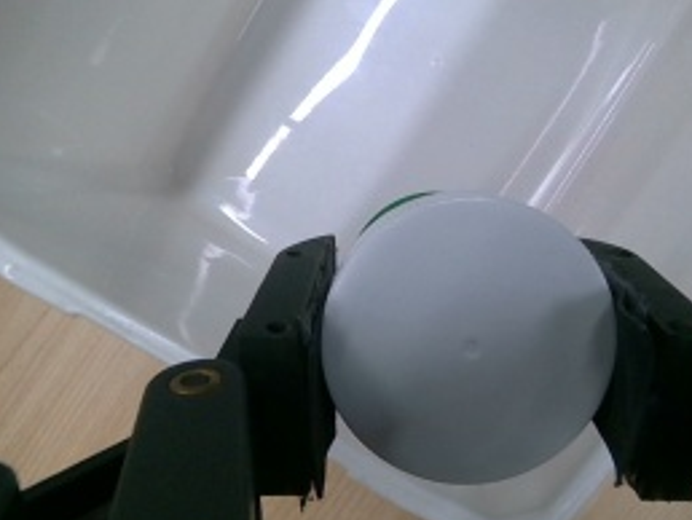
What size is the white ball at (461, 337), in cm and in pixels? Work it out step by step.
True size ≈ 4.5 cm
Edges: (330, 293), (605, 385)
Size in the image = √((605 - 330)² + (385 - 293)²) = 290 px
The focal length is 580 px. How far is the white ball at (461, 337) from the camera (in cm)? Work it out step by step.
Depth = focal length · true size / size in the image = 580 · 4.5 / 290 = 9.0 cm
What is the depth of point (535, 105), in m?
0.25
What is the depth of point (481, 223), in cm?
8.6
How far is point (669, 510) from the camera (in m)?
0.28
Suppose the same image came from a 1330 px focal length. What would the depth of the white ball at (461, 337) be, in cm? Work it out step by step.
Depth = focal length · true size / size in the image = 1330 · 4.5 / 290 = 20.6 cm
